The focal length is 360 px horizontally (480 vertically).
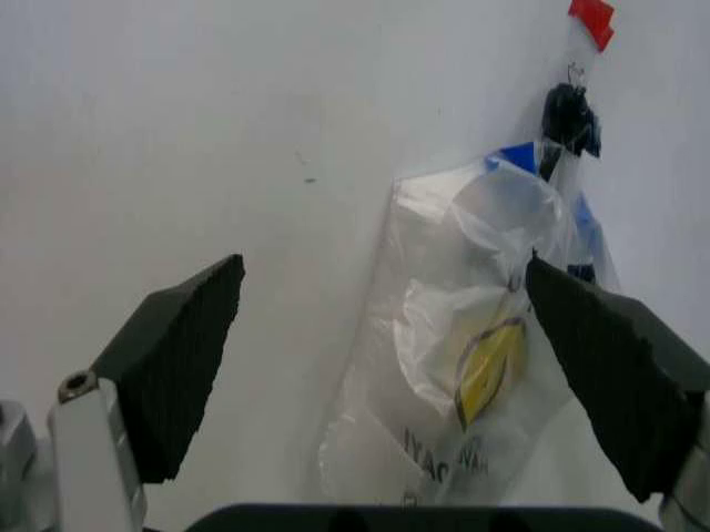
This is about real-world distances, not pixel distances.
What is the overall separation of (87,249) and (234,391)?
0.191 m

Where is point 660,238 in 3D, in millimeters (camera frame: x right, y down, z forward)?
(404, -27, 467)

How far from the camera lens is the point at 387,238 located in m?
0.400

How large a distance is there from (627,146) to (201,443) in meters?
0.580

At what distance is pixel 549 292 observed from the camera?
0.367 ft

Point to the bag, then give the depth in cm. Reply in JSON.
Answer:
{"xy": [470, 367], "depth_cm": 39.0}

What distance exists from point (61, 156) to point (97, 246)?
0.230ft

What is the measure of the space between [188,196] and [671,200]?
0.581 meters

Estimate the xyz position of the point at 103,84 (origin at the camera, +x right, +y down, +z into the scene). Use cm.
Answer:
(-23.1, -12.7, 33.4)

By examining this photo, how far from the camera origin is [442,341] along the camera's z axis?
0.375m

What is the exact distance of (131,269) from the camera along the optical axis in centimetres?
37.8

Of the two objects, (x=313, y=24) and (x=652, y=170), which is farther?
(x=652, y=170)

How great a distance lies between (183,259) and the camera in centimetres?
38.3

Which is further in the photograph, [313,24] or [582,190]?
[582,190]

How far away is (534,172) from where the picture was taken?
37.2 centimetres

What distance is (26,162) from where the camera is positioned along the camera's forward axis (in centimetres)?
34.1

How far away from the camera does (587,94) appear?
40.5cm
